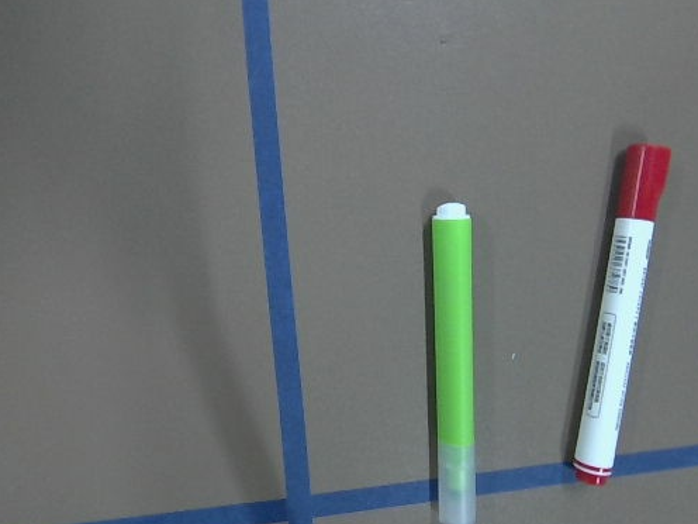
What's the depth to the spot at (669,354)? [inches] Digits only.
11.6
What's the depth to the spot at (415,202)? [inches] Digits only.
10.6
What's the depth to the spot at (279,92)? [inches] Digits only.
10.1
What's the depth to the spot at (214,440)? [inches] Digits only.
10.3
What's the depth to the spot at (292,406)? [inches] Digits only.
10.5
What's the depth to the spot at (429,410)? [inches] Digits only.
10.9
